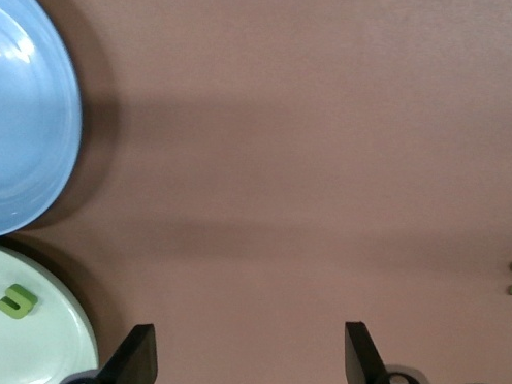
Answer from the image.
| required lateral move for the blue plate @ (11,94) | Left |
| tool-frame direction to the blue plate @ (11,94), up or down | Up |
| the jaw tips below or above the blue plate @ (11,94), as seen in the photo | Below |
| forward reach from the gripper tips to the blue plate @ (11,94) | 5.1 in |
